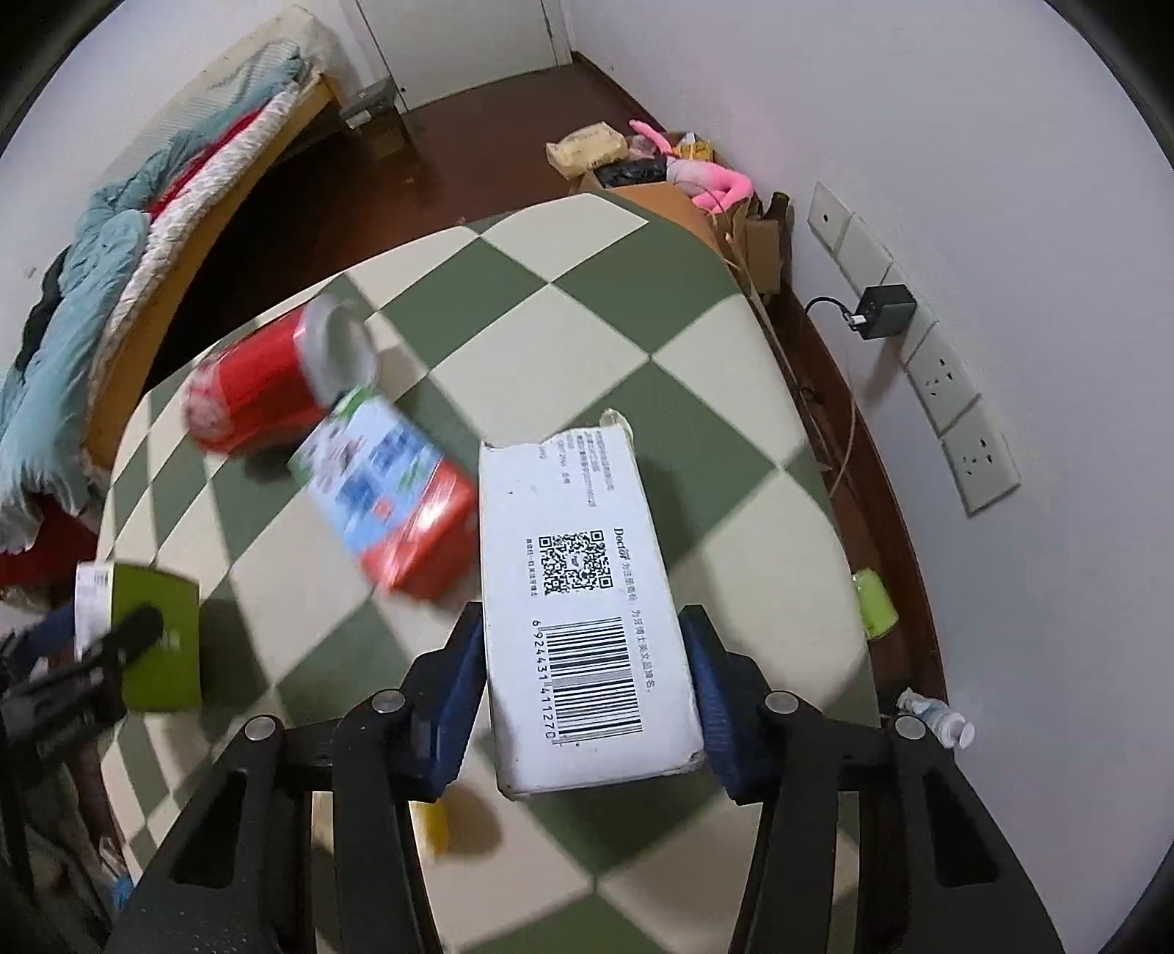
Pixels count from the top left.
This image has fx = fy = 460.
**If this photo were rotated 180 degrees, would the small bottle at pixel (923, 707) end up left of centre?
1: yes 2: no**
1

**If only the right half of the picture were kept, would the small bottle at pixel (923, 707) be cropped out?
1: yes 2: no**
2

